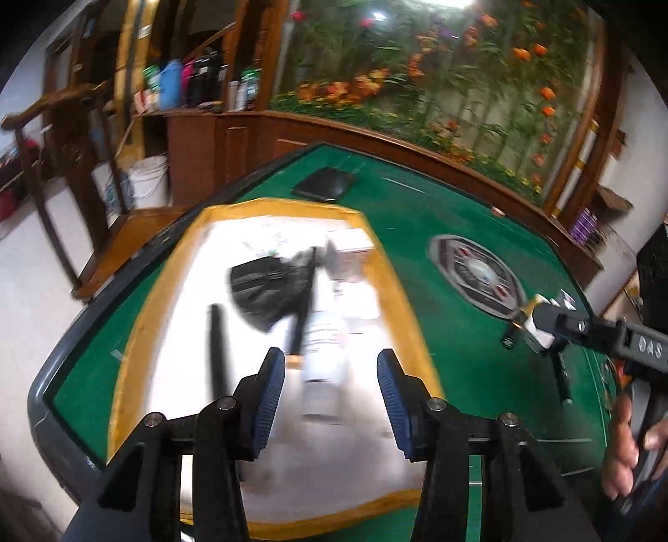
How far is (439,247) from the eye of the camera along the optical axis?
0.368 m

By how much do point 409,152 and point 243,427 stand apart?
1371mm

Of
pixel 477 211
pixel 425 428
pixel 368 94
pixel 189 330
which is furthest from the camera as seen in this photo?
pixel 368 94

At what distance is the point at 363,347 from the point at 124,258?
0.705m

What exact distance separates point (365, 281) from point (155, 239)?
0.244m

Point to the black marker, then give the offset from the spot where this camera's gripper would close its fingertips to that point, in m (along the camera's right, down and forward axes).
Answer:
(218,350), offset (-0.079, 0.010, 0.035)

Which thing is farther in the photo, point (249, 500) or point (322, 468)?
point (322, 468)

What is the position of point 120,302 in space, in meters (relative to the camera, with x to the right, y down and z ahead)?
(-0.196, 0.013, 0.180)

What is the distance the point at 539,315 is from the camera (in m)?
0.127

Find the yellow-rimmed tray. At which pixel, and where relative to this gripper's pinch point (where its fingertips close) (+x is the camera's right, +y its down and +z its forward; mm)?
(137,333), offset (-127, -4, 2)

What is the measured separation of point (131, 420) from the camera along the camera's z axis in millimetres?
106

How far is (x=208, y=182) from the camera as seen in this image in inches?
53.26

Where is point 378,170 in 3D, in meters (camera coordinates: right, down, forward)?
(0.121, -0.293, 0.584)

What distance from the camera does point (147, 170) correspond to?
1299mm

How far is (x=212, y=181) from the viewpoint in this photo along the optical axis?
134.4 centimetres

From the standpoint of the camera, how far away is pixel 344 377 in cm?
15.8

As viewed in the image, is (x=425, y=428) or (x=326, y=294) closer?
(x=425, y=428)

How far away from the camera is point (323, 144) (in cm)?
65.9

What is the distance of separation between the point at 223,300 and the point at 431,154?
4.247 ft
